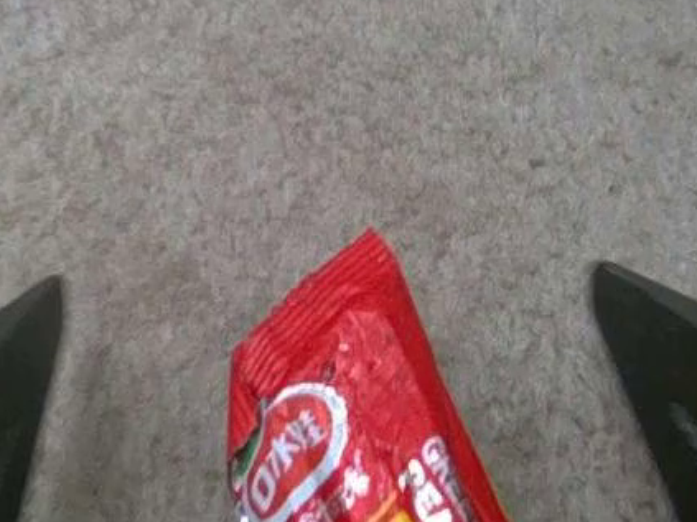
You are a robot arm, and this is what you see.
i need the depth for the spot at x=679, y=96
About 7.1 inches from the camera.
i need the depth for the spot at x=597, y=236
About 6.2 inches from the camera.
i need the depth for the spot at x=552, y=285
About 5.9 inches from the camera.
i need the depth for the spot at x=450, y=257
About 5.9 inches from the camera.
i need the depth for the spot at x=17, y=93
About 6.4 inches from the camera.
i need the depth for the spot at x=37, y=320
About 4.6 inches from the camera.
